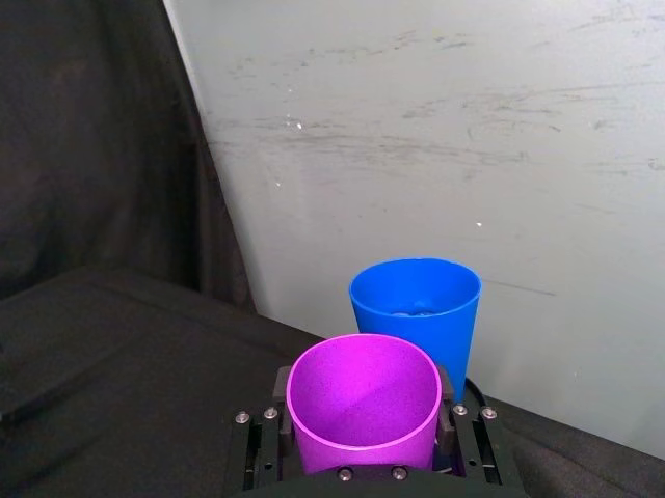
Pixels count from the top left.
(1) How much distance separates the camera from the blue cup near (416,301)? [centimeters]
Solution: I'd estimate 23.4 centimeters.
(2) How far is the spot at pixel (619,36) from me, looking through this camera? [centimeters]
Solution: 40.1 centimeters, roughly.
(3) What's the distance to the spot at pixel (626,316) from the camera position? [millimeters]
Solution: It's roughly 508 millimeters from the lens.
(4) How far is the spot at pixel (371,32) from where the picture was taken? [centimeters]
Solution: About 56.0 centimeters from the camera.
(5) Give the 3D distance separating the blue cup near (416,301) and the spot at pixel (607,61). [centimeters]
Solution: It comes to 37.0 centimeters.
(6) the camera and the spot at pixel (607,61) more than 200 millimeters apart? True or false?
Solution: true
